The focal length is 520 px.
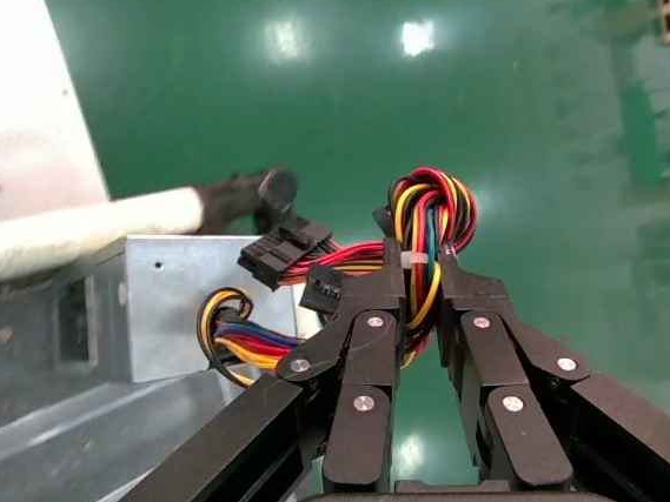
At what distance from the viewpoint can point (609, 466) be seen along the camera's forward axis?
0.086 metres

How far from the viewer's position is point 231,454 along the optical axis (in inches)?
3.18

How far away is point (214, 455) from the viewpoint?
8.1 centimetres

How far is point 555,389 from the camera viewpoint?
3.74 inches

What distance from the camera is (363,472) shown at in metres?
0.074

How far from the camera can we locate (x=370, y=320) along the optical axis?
0.114 m

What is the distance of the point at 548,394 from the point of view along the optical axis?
0.097m

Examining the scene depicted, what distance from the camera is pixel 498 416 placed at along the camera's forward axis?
0.082 meters
